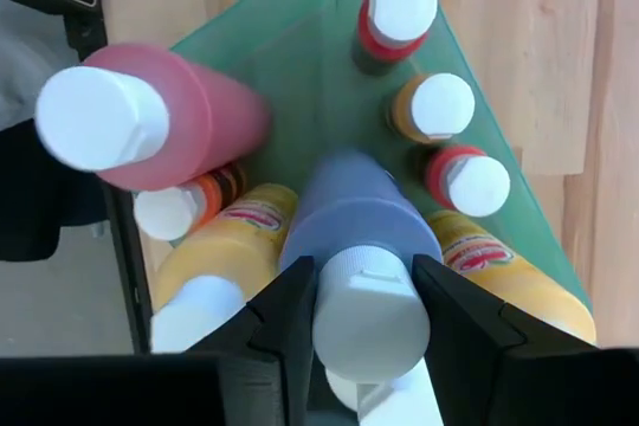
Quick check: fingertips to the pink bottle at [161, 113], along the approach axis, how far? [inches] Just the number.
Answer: 1.0
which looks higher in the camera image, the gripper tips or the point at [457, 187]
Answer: the point at [457, 187]
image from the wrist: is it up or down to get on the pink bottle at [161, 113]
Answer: up
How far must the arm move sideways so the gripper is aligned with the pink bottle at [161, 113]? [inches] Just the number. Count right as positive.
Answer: -2.5
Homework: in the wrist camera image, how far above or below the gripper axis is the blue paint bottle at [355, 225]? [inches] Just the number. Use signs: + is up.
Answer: 0.5
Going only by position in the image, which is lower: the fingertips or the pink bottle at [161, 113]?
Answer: the fingertips
